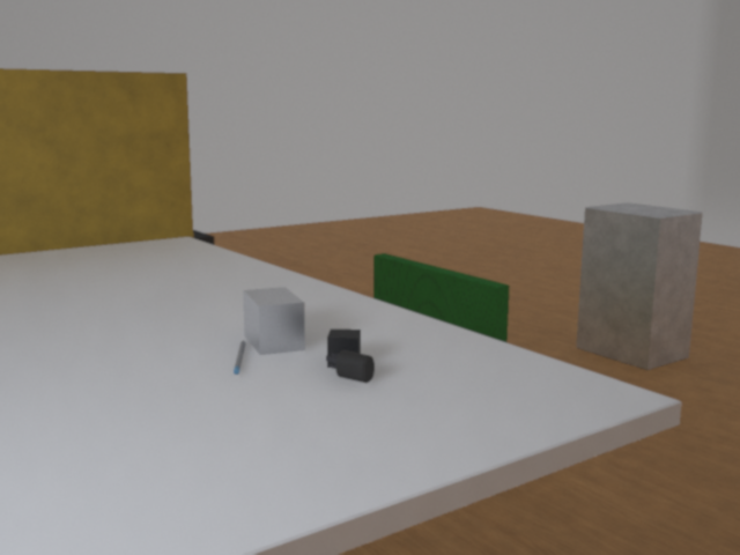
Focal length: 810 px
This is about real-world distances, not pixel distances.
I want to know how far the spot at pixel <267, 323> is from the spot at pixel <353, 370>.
6.3 inches

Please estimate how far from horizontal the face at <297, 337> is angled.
90°

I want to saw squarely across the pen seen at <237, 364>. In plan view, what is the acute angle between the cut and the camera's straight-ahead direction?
85°

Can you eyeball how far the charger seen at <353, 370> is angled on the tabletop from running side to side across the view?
33°

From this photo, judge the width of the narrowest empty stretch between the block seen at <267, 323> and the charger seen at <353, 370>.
3.8 inches

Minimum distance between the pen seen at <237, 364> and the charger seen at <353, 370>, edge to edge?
4.2 inches

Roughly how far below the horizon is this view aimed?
12°

